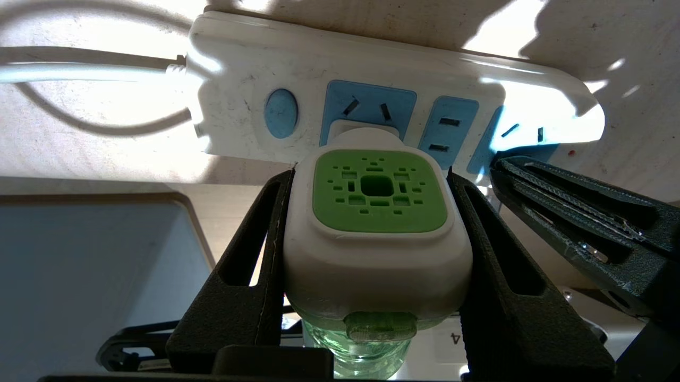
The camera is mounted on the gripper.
[request] If every pixel's x is replaced by image width minus x, does the round blue button at [282, 104] then sit to the right or left of the white power strip?
[reply] right
[request] If the box drawn around the round blue button at [282, 104] is expanded until it covers the white power strip too, which vertical edge of the box stays where it was, the right or left one?
[reply] left
